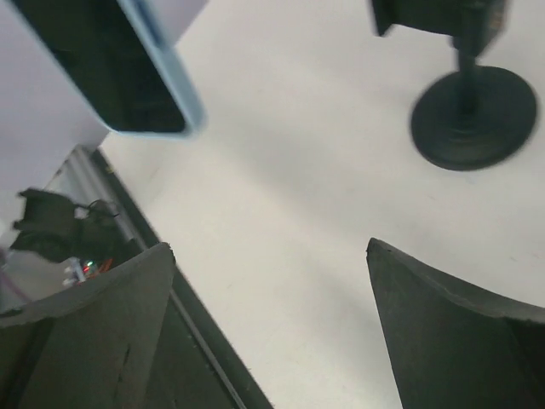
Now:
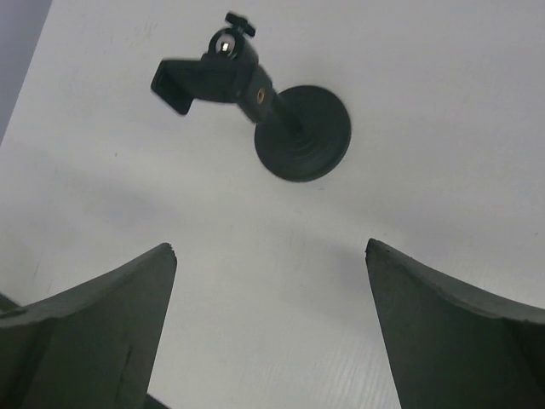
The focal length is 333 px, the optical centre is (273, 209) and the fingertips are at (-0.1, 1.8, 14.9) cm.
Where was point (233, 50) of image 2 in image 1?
out of view
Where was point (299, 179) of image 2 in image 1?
[447, 164]
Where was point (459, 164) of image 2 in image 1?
out of view
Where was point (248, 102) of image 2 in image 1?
[482, 22]
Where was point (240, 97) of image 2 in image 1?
[478, 11]
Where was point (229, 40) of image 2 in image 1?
out of view
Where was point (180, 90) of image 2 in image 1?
[391, 7]
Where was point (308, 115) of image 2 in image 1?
[489, 98]
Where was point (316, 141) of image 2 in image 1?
[487, 128]
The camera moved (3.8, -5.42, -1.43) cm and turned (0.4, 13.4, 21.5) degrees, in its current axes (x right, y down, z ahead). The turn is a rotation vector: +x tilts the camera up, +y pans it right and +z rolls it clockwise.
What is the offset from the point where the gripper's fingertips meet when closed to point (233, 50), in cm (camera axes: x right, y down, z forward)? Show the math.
Match in image 1: out of view, so can't triangulate
Depth ≈ 21.3 cm
Right of the camera = (x - centre x) × depth / focal length = (233 - 273) × 21.3 / 333 = -2.6 cm
Down from the camera = (y - centre y) × depth / focal length = (50 - 209) × 21.3 / 333 = -10.2 cm
Offset = (right, down, depth) - fingertips = (-2.6, -10.2, 21.3) - (-0.1, 1.8, 14.9) = (-2.5, -12.0, 6.4) cm
Would closing now pinch that exact spot? no
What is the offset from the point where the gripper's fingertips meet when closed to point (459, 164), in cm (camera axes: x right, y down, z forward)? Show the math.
Match in image 1: out of view, so can't triangulate
Depth ≈ 31.4 cm
Right of the camera ≈ 17.7 cm
Down from the camera ≈ -4.3 cm
Offset = (right, down, depth) - fingertips = (17.7, -4.3, 31.4) - (-0.1, 1.8, 14.9) = (17.8, -6.1, 16.5) cm
Would closing now pinch that exact spot? no
